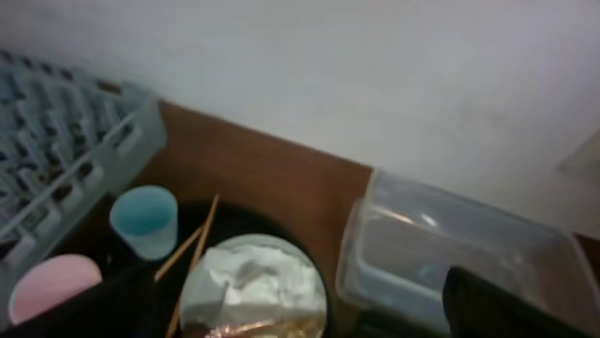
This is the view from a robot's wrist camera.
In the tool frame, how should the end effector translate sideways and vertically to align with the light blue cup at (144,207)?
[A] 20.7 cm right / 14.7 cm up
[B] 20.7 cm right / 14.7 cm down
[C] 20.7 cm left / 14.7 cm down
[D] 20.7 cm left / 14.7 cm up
C
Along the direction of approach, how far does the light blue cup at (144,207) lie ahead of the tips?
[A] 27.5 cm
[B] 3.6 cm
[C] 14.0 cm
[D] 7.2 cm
A
